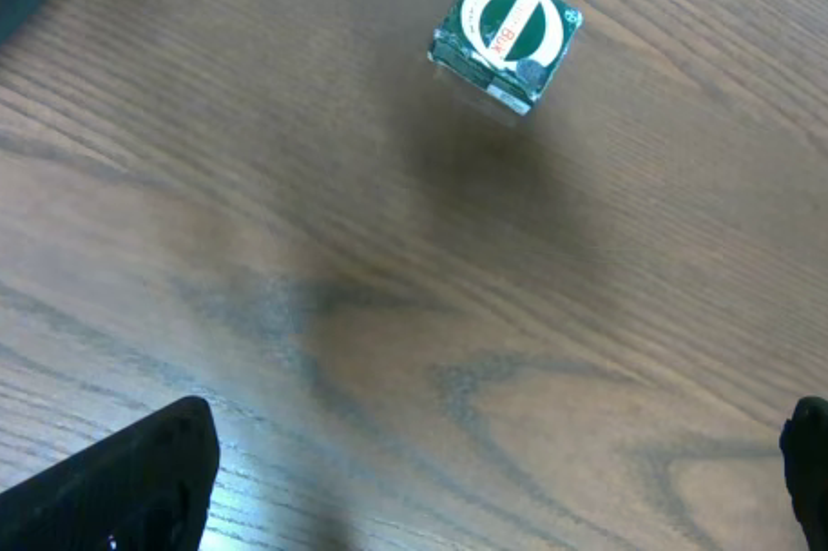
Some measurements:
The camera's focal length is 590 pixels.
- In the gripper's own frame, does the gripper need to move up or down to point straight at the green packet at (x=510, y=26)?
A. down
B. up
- B.
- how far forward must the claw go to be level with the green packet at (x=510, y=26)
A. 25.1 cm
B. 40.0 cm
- A.
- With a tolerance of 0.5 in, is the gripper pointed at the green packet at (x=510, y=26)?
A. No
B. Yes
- A.
